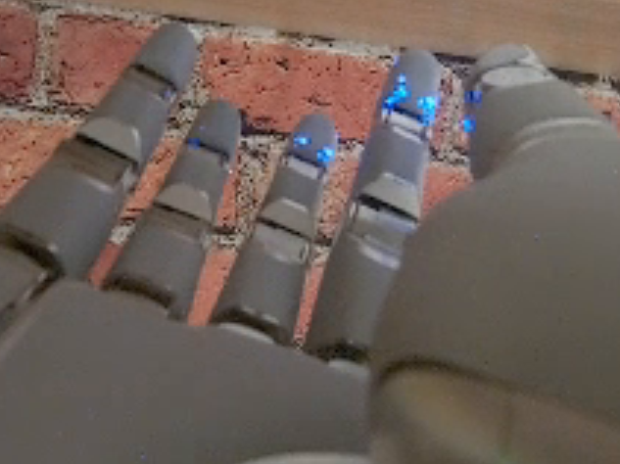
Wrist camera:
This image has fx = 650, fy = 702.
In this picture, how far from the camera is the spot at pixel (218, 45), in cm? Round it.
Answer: Close to 45 cm.
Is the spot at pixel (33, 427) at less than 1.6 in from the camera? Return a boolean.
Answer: False
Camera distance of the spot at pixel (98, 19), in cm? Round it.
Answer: It's roughly 43 cm from the lens.
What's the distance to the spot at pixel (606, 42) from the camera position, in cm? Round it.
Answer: Roughly 42 cm.
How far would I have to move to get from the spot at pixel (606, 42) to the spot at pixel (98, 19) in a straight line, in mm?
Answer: About 337 mm apart.
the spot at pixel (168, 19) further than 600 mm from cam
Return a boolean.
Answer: False
